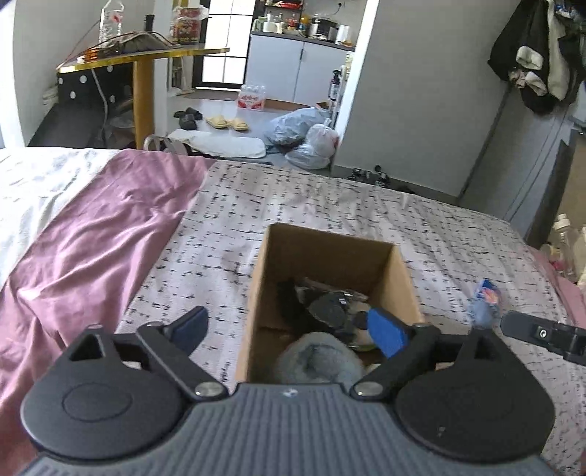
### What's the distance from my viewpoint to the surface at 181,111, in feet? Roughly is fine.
around 6 feet

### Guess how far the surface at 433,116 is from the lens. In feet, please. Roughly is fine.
around 4 feet

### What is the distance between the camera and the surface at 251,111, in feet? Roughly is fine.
around 7 feet

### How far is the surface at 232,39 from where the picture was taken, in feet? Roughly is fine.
around 7 feet

